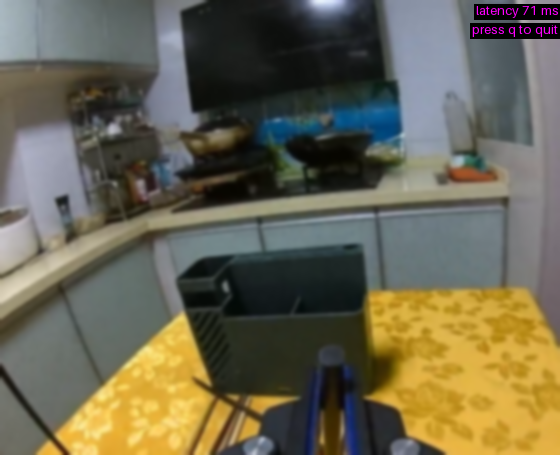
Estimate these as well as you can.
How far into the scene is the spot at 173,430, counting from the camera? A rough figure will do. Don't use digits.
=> Thirty-nine centimetres.
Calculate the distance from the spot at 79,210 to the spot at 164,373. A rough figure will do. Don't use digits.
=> One hundred eighteen centimetres.
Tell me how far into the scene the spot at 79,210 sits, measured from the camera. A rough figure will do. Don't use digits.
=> One hundred forty-three centimetres.
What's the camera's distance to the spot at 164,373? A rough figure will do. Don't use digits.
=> Fifty-two centimetres.
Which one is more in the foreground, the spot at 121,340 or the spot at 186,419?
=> The spot at 186,419.
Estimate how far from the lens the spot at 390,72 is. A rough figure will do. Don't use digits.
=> One hundred forty-three centimetres.
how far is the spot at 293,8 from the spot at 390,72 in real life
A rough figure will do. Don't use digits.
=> Forty-eight centimetres.
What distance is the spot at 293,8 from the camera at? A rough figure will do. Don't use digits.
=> One hundred thirty-four centimetres.
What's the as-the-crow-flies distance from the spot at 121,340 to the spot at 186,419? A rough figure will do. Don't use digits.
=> Eighty-two centimetres.
